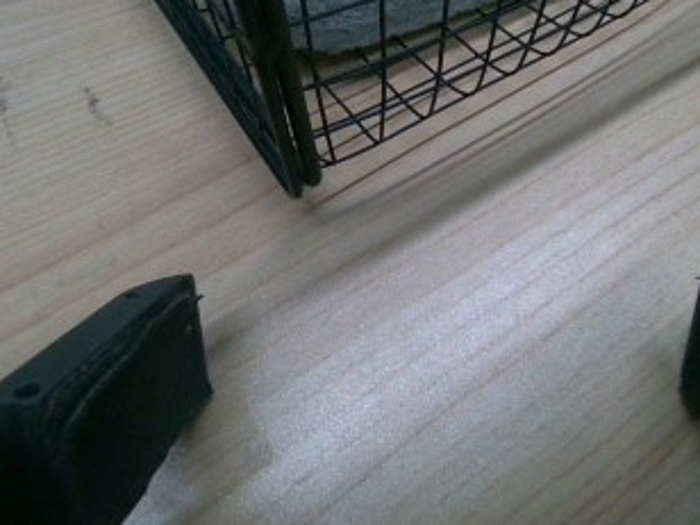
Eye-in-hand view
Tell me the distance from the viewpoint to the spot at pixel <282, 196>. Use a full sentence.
As far as I can tell, the spot at pixel <282, 196> is 11.9 centimeters from the camera.
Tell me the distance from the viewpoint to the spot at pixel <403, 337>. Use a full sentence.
As far as I can tell, the spot at pixel <403, 337> is 10.1 centimeters from the camera.
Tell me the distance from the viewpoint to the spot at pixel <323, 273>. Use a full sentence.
As far as I can tell, the spot at pixel <323, 273> is 10.9 centimeters from the camera.
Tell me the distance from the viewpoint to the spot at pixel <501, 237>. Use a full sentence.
As far as I can tell, the spot at pixel <501, 237> is 11.0 centimeters from the camera.
